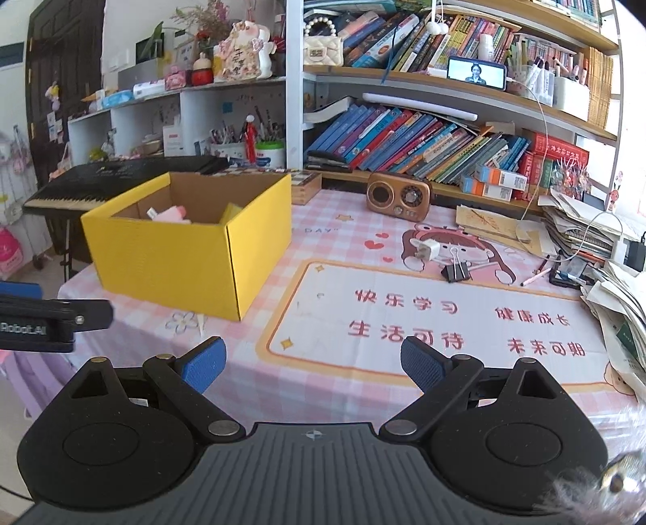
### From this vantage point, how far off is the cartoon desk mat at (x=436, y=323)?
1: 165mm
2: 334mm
2

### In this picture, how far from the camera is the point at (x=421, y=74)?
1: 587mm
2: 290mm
1

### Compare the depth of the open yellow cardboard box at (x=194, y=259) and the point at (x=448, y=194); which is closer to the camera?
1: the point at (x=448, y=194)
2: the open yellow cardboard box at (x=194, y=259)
2

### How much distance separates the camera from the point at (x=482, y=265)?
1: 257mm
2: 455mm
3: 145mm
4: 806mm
2

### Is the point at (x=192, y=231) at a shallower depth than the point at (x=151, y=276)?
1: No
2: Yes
2

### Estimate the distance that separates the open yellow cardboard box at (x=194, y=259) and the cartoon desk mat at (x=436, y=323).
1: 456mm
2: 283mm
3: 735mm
2

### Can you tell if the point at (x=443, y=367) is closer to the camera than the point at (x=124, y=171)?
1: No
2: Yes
2

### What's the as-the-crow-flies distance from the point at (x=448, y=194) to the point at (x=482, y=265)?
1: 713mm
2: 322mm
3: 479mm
2

